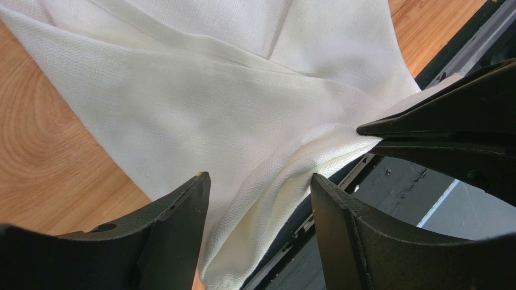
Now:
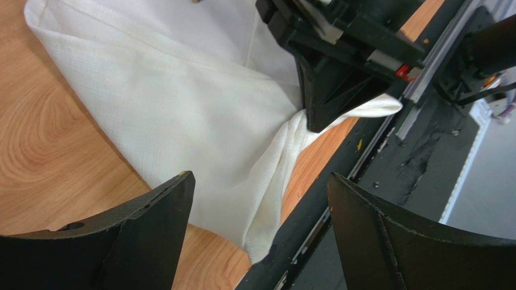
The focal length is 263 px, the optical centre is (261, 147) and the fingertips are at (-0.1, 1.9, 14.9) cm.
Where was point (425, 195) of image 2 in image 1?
[429, 184]
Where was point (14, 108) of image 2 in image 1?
[0, 91]
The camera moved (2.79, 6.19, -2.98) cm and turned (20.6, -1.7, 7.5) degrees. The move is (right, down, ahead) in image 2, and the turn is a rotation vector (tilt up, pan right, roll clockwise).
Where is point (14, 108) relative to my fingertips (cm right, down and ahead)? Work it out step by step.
Same point in image 1: (0, 91)
Lens distortion: small
Without the rotation = (0, 91) rotated by (-20.6, 1.7, -7.5) degrees = (13, 220)
Disparity in y = 220 − 108 = 112 px
Pixels from centre = 220 − 147 = 73 px
Depth = (focal length × move down − pixels from centre × move ahead) ÷ disparity = (263 × 6.19 − 73 × (-2.98)) ÷ 112 = (1627.97 − (-217.54)) ÷ 112 = 1845.51 ÷ 112 = 16.5 cm
Right of the camera ≈ -15.8 cm
Down from the camera ≈ -2.5 cm
Offset = (right, down, depth) − fingertips = (-15.8, -2.5, 16.5) − (-0.1, 1.9, 14.9) = (-15.7, -4.4, 1.6) cm
Between the fingers? no
